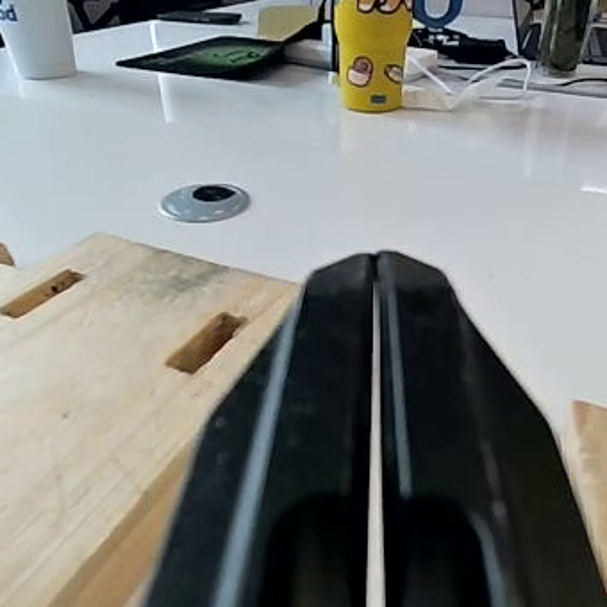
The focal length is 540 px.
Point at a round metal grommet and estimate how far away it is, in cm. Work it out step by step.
Position in the image: (199, 202)
Endpoints: (159, 203), (249, 203)
Span in the image = 249 - 159 = 90 px
Actual span ~ 5.9 cm
Depth = focal length * actual span / span in the image = 540 * 5.9 / 90 = 35.4 cm
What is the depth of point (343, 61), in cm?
57.2
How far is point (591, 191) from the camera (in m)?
0.40
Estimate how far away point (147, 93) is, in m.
0.61
